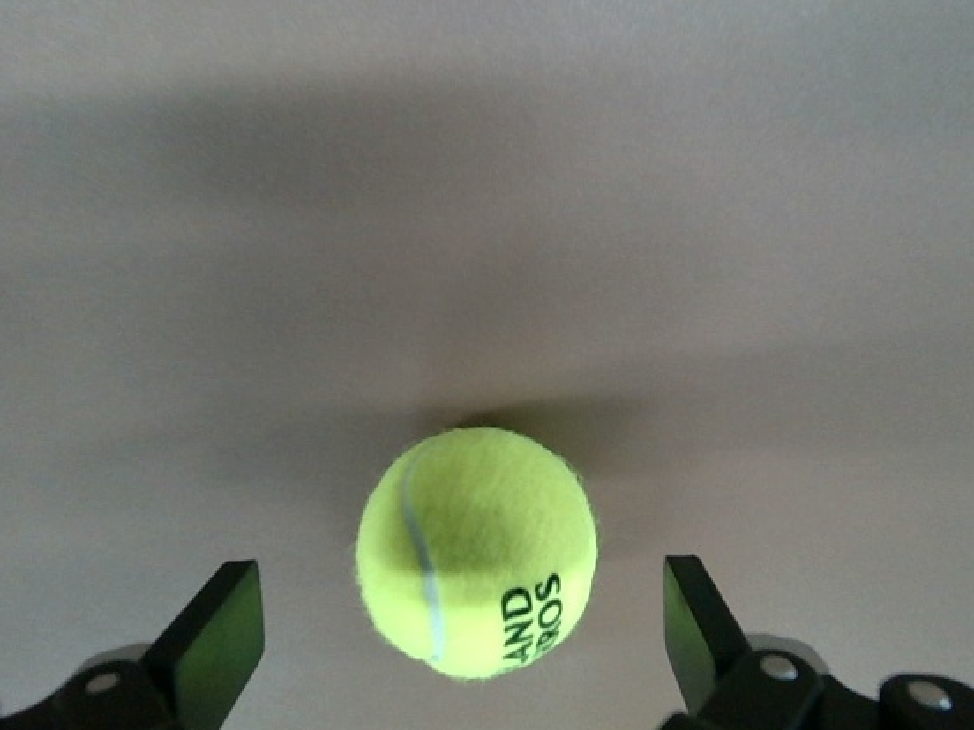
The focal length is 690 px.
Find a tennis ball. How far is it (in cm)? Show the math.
Pixel: (475, 547)
Endpoints: (424, 659), (533, 442)
Span in the image = √((533 − 424)² + (659 − 442)²) = 243 px
True span ≈ 6.1 cm
Distance = focal length × true span ÷ span in the image = 690 × 6.1 ÷ 243 = 17.3 cm
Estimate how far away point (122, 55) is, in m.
0.17
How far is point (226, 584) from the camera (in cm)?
13.5
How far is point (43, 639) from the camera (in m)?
0.25
